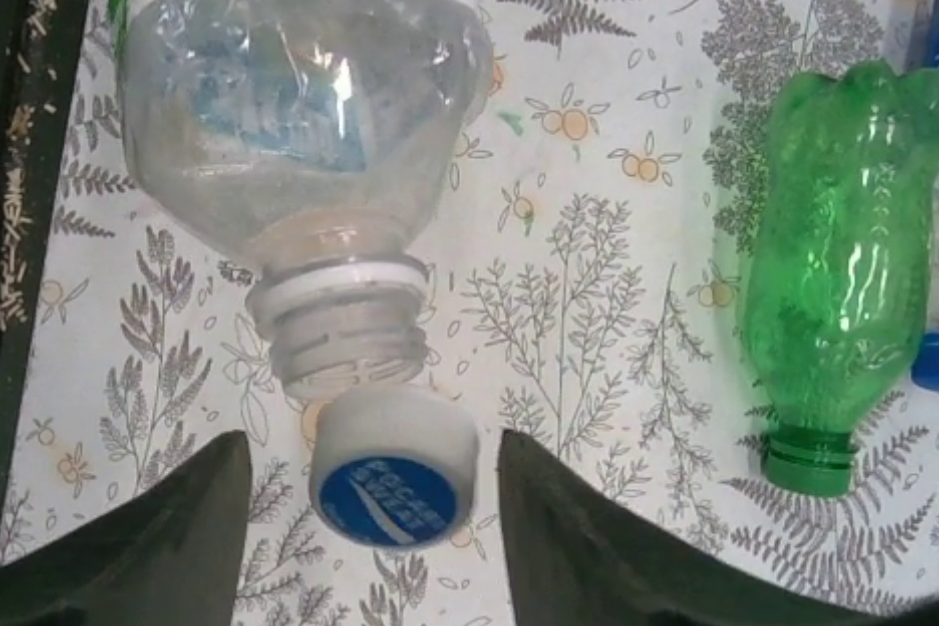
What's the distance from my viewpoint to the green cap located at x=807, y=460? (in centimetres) 30.2cm
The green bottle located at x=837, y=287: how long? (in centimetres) 15.9cm
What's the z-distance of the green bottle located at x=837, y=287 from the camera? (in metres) 0.282m
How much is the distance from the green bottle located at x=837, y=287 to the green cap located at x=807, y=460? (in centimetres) 6.8cm
